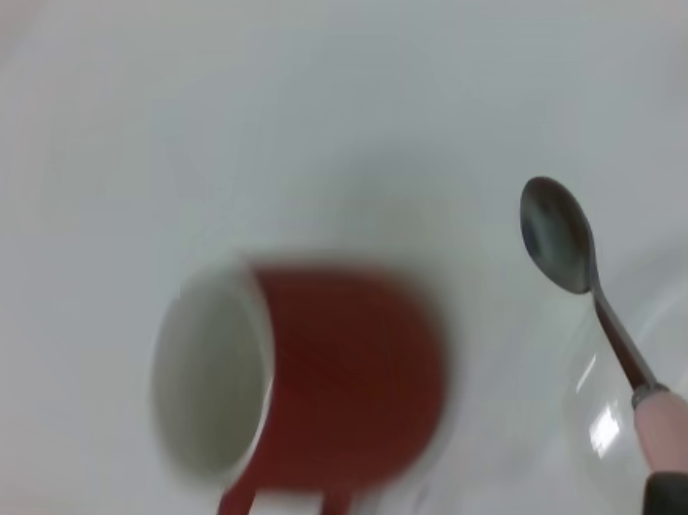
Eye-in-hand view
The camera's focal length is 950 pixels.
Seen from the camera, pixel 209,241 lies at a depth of 50.1 cm.
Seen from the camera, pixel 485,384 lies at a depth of 35.9 cm.
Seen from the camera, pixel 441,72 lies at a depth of 38.9 cm.
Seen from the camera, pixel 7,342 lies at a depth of 67.3 cm.
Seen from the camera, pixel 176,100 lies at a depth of 53.7 cm.
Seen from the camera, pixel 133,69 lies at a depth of 57.5 cm.
